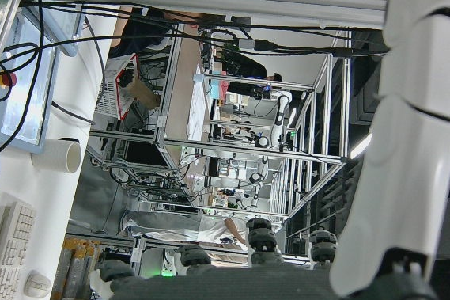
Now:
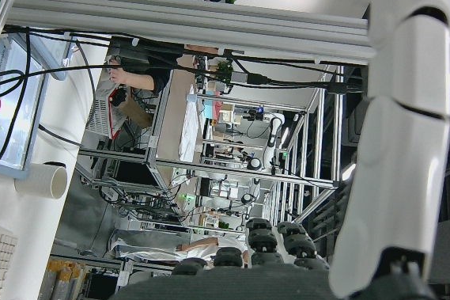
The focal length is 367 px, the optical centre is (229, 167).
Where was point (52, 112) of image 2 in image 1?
[64, 89]
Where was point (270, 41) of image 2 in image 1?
[276, 7]
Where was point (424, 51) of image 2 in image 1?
moved
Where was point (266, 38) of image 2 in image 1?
[271, 4]
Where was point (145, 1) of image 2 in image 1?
out of view
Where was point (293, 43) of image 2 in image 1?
[298, 8]
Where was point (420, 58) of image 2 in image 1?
moved
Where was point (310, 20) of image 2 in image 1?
out of view
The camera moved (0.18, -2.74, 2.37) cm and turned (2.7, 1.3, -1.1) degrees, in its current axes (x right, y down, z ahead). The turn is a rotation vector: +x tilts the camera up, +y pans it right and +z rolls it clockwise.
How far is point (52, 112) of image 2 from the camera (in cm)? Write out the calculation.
Same point in image 1: (64, 89)
Lens distortion: small
With the camera's turn undone = (64, 89) rotated by (-2.7, -1.3, 1.1) degrees = (57, 103)
Parallax in y = 103 - 112 = -9 px, too small to triangulate
Depth: about 101.9 cm
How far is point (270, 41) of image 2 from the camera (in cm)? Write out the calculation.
Same point in image 1: (276, 7)
Lens distortion: small
With the camera's turn undone = (276, 7) rotated by (-2.7, -1.3, 1.1) degrees = (270, 28)
Parallax in y = 28 - 41 = -13 px
Pixels from centre = 28 - 167 = -139 px
Depth = (focal length * move down - pixels from centre * move ahead) / parallax = (367 * (-2.74) - (-139) * 2.37) / (-13) = (-1005.58 - (-329.43)) / (-13) = -676.15 / (-13) = 52.0 cm
